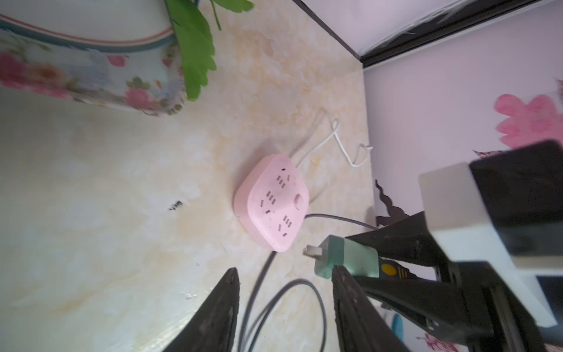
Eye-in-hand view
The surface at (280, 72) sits 307 millimeters from the camera.
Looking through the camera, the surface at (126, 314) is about 151 millimeters away.
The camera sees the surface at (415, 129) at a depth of 594 millimeters.
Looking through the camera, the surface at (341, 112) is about 477 millimeters away.
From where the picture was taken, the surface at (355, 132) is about 535 millimeters away.
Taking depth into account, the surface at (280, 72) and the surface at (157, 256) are 272 millimeters apart.
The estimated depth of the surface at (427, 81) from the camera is 569 millimeters.
